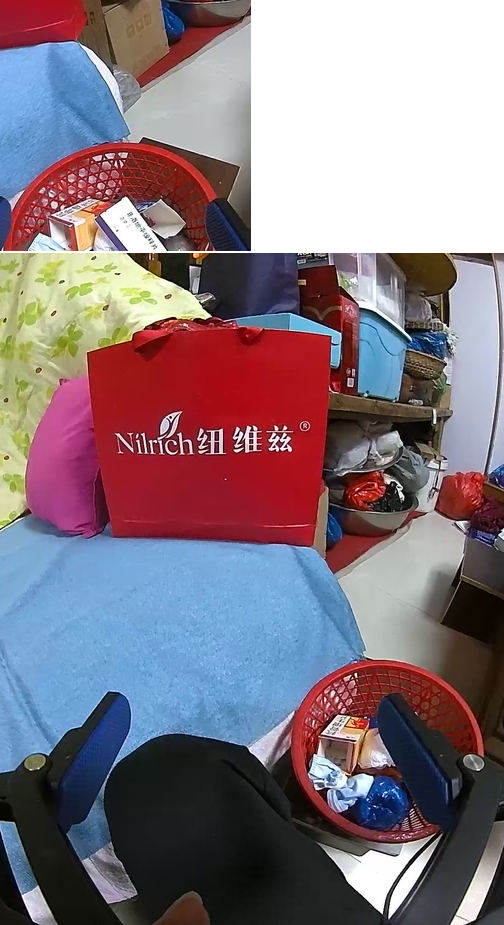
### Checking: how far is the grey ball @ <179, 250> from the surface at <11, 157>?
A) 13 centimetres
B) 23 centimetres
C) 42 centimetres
B) 23 centimetres

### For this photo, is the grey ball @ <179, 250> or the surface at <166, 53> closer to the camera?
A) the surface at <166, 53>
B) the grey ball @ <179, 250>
B) the grey ball @ <179, 250>

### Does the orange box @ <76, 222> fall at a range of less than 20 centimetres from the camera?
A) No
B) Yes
A) No

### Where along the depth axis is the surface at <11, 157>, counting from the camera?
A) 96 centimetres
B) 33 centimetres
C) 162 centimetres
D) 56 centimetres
B) 33 centimetres

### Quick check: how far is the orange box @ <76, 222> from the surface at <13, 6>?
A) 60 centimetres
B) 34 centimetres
B) 34 centimetres

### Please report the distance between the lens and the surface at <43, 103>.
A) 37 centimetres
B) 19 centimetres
A) 37 centimetres

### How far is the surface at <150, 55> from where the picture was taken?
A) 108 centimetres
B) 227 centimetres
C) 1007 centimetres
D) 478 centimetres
A) 108 centimetres

